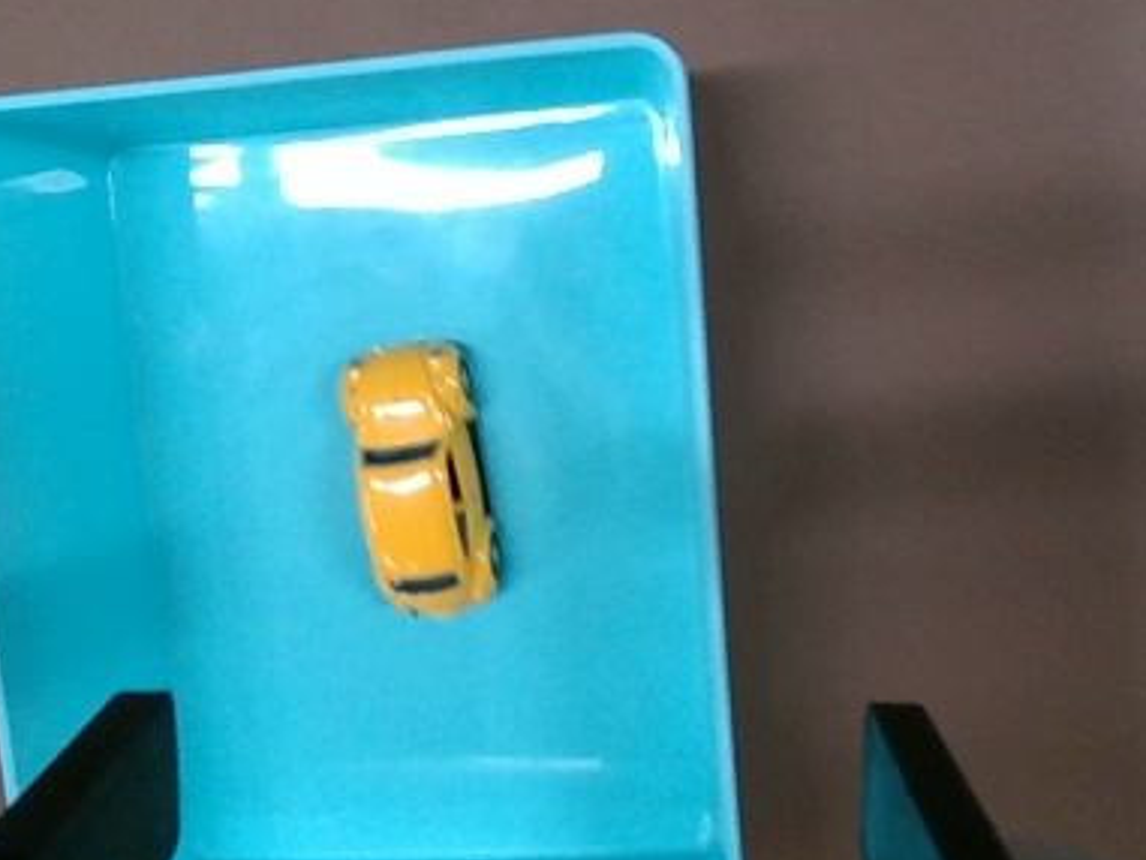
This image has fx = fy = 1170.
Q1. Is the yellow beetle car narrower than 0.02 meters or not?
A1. nope

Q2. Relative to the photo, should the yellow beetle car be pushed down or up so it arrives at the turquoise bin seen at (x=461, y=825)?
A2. down

